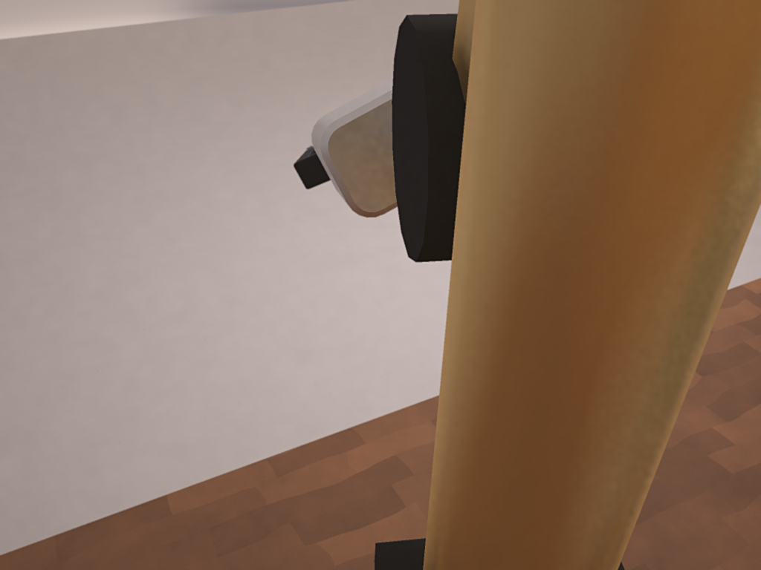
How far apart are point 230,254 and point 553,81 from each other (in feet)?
6.411

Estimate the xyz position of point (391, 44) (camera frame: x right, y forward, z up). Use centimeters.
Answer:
(5.7, 384.4, 126.8)

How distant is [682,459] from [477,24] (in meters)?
0.503

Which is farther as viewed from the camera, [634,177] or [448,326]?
[448,326]

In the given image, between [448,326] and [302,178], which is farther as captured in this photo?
[302,178]

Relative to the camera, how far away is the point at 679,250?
14.6cm

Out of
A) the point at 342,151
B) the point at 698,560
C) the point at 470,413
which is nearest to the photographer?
the point at 470,413

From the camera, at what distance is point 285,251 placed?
6.722 feet

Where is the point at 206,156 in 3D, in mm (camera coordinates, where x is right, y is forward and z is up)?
(-621, 2604, 459)

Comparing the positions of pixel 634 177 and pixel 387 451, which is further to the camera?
pixel 387 451

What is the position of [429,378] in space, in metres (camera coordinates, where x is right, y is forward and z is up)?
(0.106, 1.598, -0.206)

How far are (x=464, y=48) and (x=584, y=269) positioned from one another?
3.63 inches

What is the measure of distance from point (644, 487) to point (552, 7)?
144 mm

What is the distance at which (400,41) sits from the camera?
0.880 feet

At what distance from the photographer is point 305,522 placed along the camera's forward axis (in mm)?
513

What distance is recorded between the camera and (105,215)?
7.295ft

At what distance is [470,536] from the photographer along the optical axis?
0.223 m

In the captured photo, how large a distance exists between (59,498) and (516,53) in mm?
1394

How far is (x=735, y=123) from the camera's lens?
0.131 m

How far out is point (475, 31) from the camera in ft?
0.500

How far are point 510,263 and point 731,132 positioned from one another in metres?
0.050

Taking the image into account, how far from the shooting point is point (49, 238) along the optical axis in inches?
82.84

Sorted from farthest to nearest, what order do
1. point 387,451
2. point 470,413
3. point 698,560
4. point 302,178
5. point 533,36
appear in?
point 387,451, point 698,560, point 302,178, point 470,413, point 533,36
